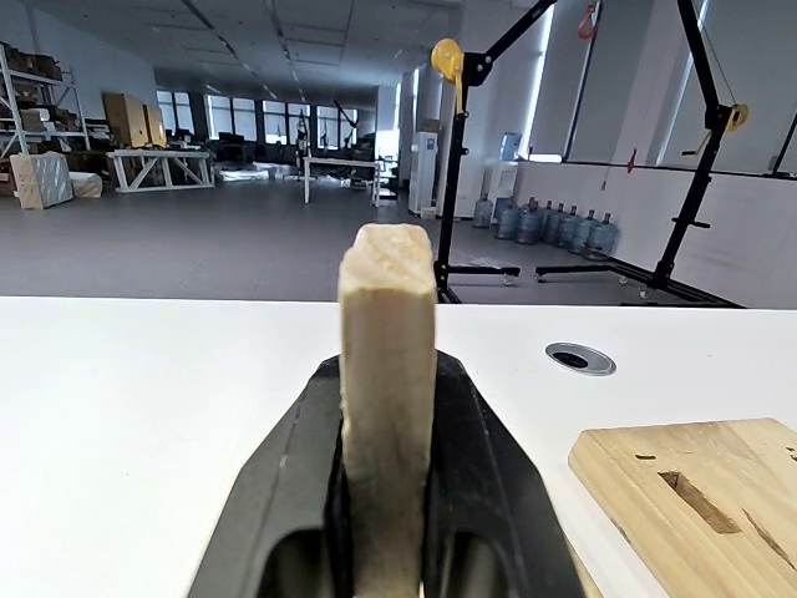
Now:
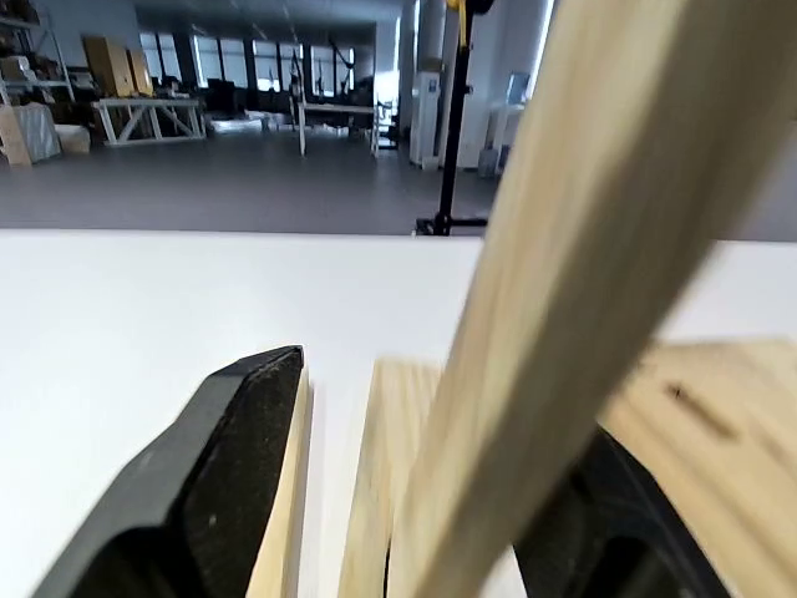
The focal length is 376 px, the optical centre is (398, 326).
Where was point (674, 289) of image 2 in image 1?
moved
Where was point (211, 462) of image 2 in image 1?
on the gripper
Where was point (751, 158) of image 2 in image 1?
moved
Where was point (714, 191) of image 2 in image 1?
moved
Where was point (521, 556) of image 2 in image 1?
on the gripper
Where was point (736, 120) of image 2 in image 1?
moved
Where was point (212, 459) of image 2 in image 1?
on the gripper
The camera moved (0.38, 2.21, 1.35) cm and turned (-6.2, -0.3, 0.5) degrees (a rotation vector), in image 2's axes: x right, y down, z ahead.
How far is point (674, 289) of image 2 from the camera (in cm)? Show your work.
In image 1: it moved, so can't triangulate
Depth ≈ 4.4 cm
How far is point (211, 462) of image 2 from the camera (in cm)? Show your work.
In image 1: it moves with the camera, so can't triangulate
Depth ≈ 5.7 cm
